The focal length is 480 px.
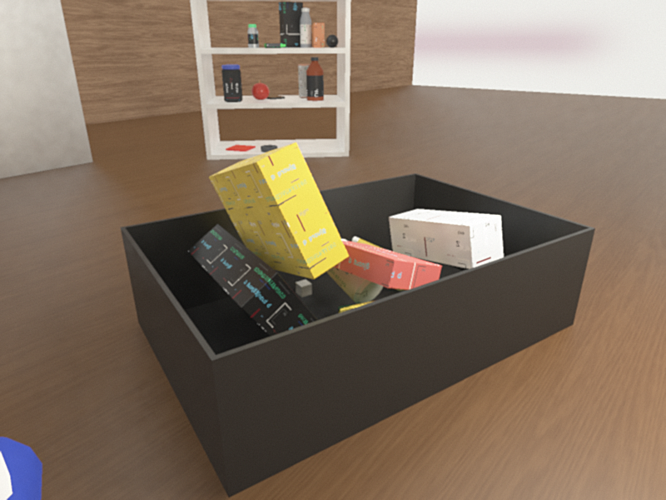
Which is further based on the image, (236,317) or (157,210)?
(157,210)

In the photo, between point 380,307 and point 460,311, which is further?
point 460,311

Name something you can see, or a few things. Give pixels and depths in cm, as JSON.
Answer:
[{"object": "cube", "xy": [303, 288], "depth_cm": 86.6}, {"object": "box", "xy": [448, 237], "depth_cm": 76.0}]

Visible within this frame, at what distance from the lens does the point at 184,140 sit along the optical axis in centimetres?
230.3

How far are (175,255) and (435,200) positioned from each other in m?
0.525

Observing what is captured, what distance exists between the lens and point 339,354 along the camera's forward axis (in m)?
0.509

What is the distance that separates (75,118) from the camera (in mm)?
1783

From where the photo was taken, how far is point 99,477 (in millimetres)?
514

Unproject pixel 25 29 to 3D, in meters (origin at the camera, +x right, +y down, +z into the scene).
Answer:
(-1.024, -0.733, 1.593)

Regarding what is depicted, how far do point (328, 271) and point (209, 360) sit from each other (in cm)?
38.6

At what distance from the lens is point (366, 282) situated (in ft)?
2.449

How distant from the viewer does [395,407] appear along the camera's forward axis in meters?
0.595

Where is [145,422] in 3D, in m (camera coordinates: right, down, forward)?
(-0.230, 0.212, 0.587)

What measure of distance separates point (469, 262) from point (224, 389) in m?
0.441

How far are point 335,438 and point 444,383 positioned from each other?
17.4 cm

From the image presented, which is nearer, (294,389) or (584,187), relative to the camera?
(294,389)

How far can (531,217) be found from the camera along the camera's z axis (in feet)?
2.643

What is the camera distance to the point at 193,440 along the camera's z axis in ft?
1.841
